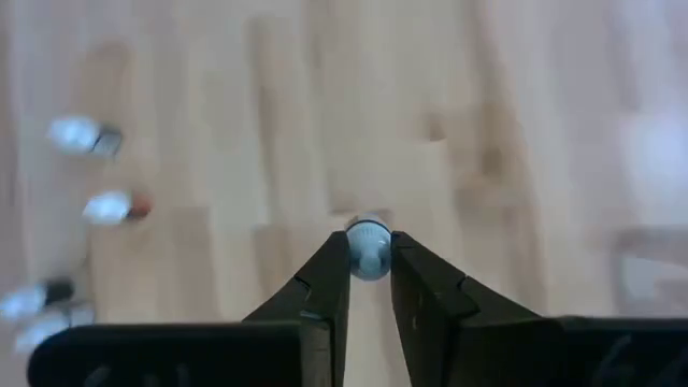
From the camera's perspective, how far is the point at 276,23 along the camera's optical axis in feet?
0.85

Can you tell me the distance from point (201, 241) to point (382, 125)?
155mm

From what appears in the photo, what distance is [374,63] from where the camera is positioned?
258 millimetres

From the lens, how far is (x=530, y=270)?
24.8 centimetres

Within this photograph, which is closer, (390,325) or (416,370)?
(416,370)

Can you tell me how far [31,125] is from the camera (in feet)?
0.84

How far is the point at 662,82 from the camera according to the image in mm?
257

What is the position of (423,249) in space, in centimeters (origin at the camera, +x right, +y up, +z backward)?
(2.2, -1.5, -9.2)

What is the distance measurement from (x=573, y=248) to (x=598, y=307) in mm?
45

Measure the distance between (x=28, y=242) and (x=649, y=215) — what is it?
450mm

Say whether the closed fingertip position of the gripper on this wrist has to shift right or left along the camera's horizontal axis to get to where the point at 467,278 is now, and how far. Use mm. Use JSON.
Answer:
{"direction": "right", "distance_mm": 17}

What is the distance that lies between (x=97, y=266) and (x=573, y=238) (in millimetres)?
344

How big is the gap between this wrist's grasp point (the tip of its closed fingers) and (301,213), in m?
0.15

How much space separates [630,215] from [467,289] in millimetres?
258

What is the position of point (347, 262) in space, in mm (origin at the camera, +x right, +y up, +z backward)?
(2, -17, -85)

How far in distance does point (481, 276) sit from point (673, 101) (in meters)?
0.19

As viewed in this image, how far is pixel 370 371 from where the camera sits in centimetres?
24.4

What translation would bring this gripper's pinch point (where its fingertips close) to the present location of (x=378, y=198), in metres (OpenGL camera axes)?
(0.016, 0.014, -0.142)

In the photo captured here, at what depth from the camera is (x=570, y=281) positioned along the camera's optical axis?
0.812 feet

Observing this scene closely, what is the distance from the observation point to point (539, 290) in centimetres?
24.7

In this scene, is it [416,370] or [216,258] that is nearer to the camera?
[416,370]

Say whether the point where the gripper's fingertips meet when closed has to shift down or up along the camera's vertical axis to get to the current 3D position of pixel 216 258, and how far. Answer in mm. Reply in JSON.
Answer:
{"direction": "down", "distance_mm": 29}

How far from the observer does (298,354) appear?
3.5 cm

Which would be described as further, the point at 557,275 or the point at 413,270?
the point at 557,275

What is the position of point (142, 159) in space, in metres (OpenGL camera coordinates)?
(-0.145, 0.024, -0.253)
